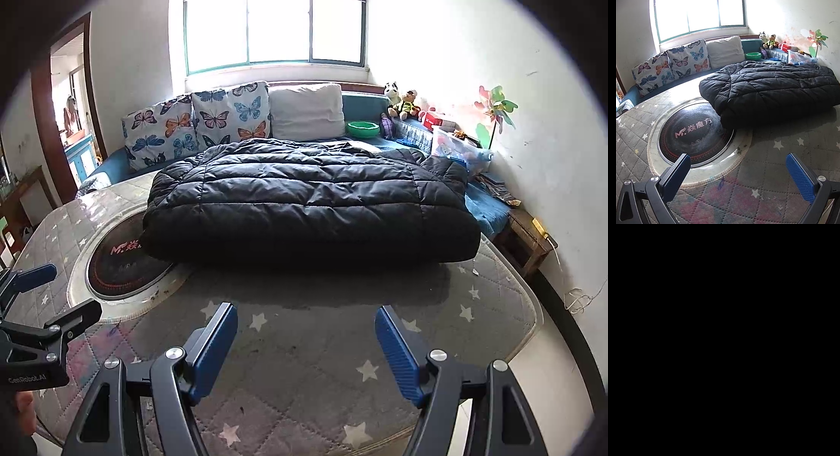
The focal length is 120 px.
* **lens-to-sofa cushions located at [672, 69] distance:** 1.42 m.
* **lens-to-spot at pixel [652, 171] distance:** 0.20 m.
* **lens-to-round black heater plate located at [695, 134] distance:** 0.27 m.
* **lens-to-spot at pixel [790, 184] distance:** 0.15 m.
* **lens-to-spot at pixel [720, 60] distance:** 1.61 m.
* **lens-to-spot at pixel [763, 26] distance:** 1.75 m.
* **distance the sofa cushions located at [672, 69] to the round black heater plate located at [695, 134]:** 1.50 m.
